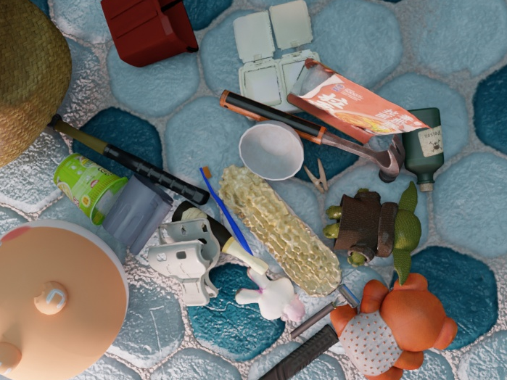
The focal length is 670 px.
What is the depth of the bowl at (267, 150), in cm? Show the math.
Opposite edges: (238, 150), (303, 150)
Actual span: about 10.5 cm
Span in pixels = 303 - 238 = 65 px
Distance = focal length * actual span / span in pixels = 670 * 10.5 / 65 = 108.2 cm
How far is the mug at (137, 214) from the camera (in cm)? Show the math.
Opposite edges: (157, 184), (117, 240)
Actual span: about 11.7 cm
Span in pixels = sqrt((157 - 117)^2 + (240 - 184)^2) = 69 px
Distance = focal length * actual span / span in pixels = 670 * 11.7 / 69 = 113.6 cm
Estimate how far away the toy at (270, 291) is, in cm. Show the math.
Opposite edges: (239, 289), (303, 317)
Actual span: about 11.7 cm
Span in pixels = sqrt((303 - 239)^2 + (317 - 289)^2) = 70 px
Distance = focal length * actual span / span in pixels = 670 * 11.7 / 70 = 112.0 cm
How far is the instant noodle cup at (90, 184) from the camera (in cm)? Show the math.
Opposite edges: (56, 167), (114, 202)
Actual span: about 11.7 cm
Span in pixels = sqrt((114 - 56)^2 + (202 - 167)^2) = 68 px
Distance = focal length * actual span / span in pixels = 670 * 11.7 / 68 = 115.3 cm
